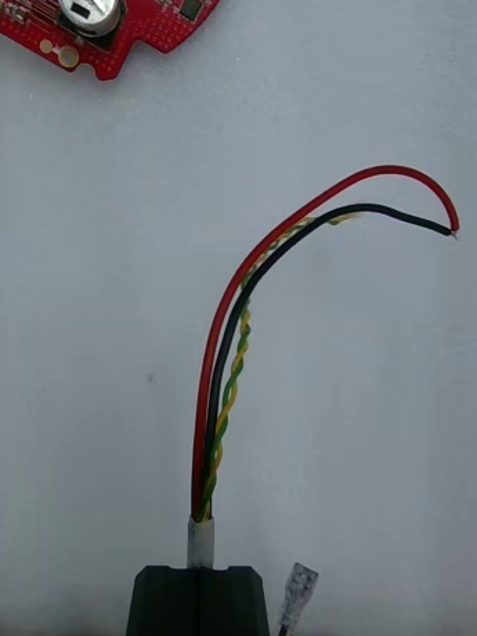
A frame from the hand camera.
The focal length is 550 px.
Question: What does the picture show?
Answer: A bundle of coloured wires curving over a pale surface, with part of a circuit board in the top corner.

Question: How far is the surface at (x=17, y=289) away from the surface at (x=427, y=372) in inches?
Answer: That's roughly 5.7 inches.

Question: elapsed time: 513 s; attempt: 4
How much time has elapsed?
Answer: 513 s

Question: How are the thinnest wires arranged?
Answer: Twisted around each other

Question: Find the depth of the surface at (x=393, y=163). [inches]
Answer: Around 7.0 inches.

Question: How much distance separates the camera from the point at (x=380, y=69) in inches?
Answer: Roughly 6.7 inches from the viewpoint.

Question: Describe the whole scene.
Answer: Red, black and twisted green-and-yellow wires come out of a pale sleeve above a dark block at the bottom and curve up to the right over a pale grey surface. Part of a red circuit board with a silver round component is at the top left. A small clear-covered connector is near the bottom, right of the dark block.

